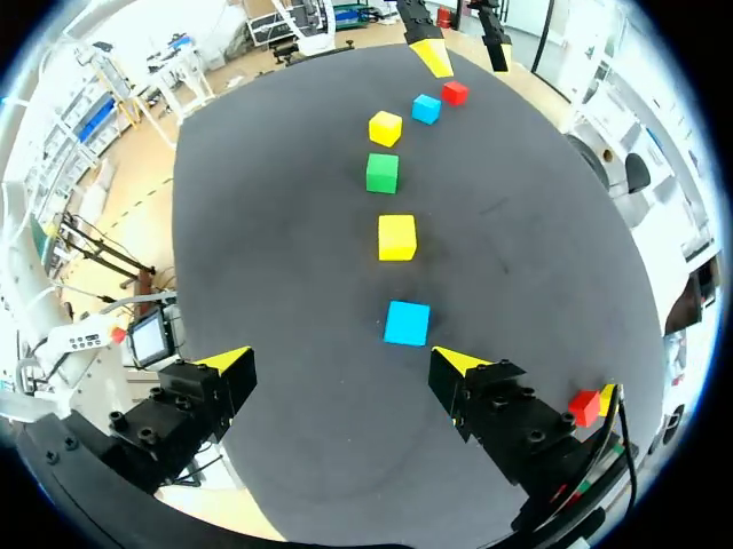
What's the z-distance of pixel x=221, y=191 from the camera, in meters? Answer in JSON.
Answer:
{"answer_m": 0.273}
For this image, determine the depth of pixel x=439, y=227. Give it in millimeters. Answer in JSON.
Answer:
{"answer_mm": 229}
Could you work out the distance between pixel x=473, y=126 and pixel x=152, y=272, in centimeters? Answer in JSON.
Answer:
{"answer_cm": 164.3}
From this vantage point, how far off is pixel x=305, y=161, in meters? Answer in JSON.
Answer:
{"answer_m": 0.274}
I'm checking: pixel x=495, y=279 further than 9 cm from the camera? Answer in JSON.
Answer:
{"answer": true}
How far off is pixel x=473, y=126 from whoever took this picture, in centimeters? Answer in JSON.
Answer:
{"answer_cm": 28.1}
